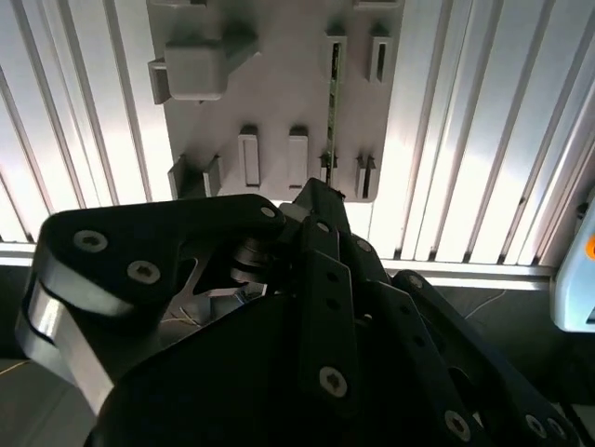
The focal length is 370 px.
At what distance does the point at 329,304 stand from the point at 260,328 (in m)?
0.018

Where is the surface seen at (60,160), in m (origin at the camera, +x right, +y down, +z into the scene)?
(-0.246, -0.063, 0.381)

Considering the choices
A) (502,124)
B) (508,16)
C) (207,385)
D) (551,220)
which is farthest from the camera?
(551,220)

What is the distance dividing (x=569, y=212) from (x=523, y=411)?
0.383m

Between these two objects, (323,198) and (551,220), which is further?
(551,220)

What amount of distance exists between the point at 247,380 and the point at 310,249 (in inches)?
1.85

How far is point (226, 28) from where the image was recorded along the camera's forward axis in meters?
0.303

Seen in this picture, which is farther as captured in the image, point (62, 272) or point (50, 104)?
point (50, 104)

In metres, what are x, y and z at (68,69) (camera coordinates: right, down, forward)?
(-0.208, -0.138, 0.332)

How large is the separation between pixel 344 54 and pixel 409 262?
9.65 inches

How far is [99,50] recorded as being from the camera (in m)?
0.322

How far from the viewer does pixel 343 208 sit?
0.158 m

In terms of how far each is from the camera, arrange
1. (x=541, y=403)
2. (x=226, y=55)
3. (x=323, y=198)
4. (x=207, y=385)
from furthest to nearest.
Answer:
(x=226, y=55) → (x=323, y=198) → (x=541, y=403) → (x=207, y=385)

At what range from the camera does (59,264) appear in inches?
2.73

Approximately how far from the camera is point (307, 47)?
30.7 cm

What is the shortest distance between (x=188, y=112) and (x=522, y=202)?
35.2 cm

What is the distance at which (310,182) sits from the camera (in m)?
0.171

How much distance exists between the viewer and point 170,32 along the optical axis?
12.03 inches

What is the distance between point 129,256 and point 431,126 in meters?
0.326

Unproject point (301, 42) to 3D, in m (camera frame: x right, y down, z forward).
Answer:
(0.005, -0.149, 0.306)

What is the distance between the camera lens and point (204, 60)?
18.8 cm

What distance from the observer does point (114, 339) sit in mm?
72

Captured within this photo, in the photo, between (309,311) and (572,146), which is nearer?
(309,311)
